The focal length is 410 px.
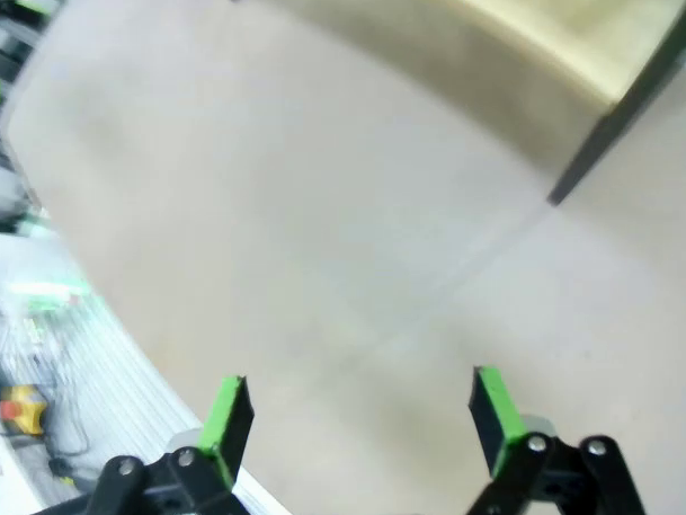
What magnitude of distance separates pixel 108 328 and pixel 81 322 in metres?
0.165

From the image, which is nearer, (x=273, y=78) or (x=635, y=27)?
(x=635, y=27)

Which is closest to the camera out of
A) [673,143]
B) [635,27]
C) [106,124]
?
[635,27]

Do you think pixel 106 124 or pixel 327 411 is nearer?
pixel 327 411

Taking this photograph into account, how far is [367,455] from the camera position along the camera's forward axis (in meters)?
0.318

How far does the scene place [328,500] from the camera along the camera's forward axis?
12.73 inches

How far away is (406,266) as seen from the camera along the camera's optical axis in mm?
322

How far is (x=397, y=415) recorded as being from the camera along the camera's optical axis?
0.315 m

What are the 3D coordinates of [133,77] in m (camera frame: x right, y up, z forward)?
(-0.258, 0.225, 0.420)

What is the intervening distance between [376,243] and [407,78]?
0.150 m

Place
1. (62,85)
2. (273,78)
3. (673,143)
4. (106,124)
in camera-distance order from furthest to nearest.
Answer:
(62,85)
(106,124)
(273,78)
(673,143)

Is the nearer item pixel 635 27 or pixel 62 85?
pixel 635 27

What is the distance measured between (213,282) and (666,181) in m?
0.424

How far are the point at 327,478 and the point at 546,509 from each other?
0.656 ft

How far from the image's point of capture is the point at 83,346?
1346mm

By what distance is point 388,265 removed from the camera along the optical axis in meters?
0.326

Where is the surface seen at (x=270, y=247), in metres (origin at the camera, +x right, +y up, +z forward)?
(-0.064, 0.009, 0.355)

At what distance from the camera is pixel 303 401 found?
33.7cm

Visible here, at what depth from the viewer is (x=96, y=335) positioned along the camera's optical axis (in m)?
1.332

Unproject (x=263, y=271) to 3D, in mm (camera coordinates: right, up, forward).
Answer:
(-71, -12, 355)

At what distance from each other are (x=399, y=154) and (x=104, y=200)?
13.41 inches

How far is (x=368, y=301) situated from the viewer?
0.328 metres

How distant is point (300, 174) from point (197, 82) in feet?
0.558
